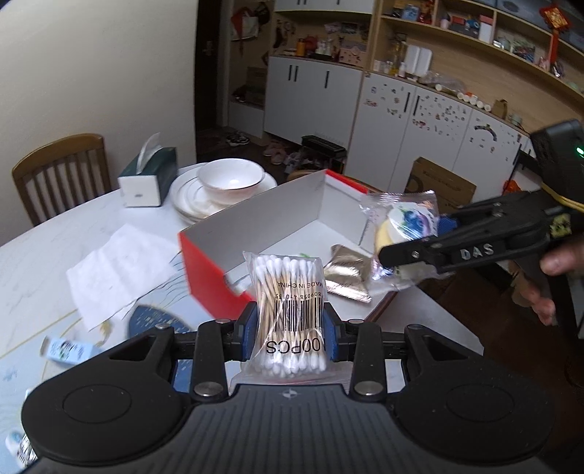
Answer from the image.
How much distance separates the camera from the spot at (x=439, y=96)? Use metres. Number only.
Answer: 1.38
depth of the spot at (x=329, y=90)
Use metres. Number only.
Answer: 1.91
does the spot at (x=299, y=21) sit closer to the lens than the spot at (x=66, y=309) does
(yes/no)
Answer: no
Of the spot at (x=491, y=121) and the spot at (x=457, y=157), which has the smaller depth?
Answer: spot at (x=491, y=121)
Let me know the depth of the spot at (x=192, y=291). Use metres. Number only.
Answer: 0.35
